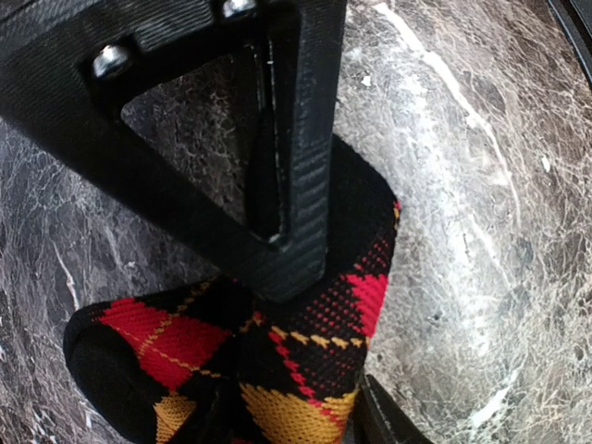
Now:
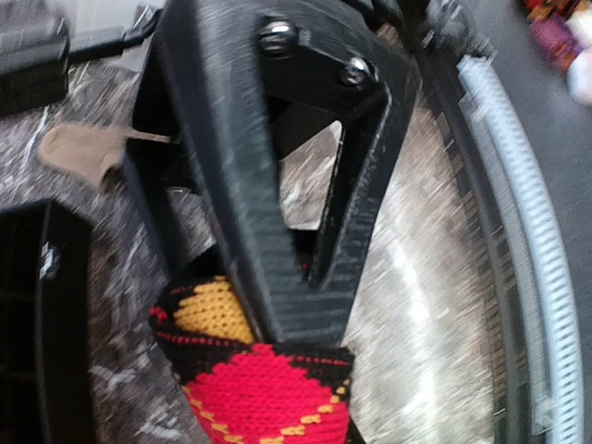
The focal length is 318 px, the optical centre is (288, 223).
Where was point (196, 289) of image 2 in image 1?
moved
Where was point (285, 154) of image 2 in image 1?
moved
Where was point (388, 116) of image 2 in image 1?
moved
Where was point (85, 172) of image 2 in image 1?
out of view
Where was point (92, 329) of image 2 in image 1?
out of view
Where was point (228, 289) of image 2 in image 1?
moved
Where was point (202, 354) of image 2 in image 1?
on the gripper
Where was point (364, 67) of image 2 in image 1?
moved
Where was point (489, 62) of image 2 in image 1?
out of view
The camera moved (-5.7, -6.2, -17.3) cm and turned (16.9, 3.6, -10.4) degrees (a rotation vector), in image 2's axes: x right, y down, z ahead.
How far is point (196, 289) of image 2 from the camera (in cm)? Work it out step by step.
Match in image 1: it moved, so can't triangulate
Depth by eye ~ 5.6 cm
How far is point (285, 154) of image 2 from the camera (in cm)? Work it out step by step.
Match in image 1: it moved, so can't triangulate
Depth by eye ~ 12.8 cm
